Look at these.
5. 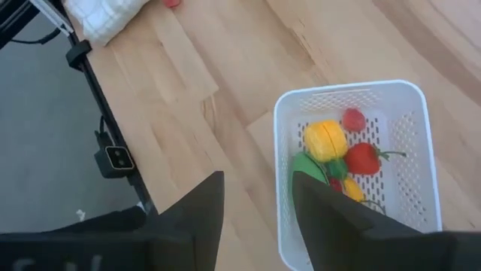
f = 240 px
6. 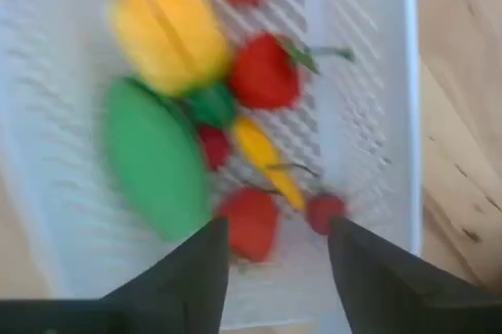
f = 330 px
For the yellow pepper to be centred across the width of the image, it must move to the right.
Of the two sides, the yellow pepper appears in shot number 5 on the right.
